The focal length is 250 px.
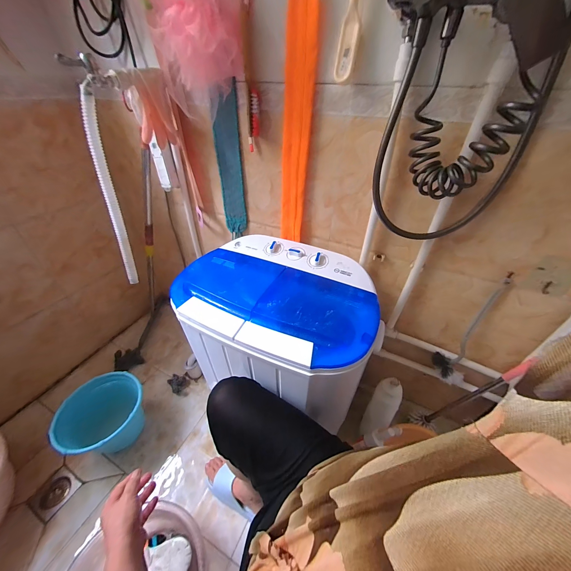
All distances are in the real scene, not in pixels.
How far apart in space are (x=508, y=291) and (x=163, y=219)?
1113 millimetres

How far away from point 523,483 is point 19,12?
1.28 meters

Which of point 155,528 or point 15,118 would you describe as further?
point 15,118

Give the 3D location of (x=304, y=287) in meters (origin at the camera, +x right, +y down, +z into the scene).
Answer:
(0.044, 0.005, 0.586)

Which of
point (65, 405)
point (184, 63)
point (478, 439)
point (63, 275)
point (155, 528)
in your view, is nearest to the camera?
point (478, 439)

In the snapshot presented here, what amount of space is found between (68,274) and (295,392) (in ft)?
3.16

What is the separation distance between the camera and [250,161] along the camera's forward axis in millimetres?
672

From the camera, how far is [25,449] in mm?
844

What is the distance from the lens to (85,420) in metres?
0.77

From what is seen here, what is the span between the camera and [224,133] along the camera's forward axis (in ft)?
2.12

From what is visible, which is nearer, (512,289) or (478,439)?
(478,439)

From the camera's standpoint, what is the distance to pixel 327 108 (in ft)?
1.70

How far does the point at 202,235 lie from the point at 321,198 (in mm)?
518

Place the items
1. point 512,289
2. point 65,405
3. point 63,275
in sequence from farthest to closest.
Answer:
point 63,275, point 65,405, point 512,289

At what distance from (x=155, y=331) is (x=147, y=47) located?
1.02 metres

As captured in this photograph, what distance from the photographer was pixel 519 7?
0.27 meters

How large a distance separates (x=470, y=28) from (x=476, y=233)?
34.4 centimetres

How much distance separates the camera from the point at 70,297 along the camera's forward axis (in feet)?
3.16

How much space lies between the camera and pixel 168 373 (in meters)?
1.04

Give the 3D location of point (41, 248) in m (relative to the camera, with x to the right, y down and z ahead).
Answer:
(-0.877, -0.134, 0.885)

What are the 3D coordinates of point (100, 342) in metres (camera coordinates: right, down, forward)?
(-0.862, 0.264, 1.144)

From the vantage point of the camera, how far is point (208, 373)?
702mm

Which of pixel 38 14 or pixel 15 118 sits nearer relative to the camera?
pixel 38 14
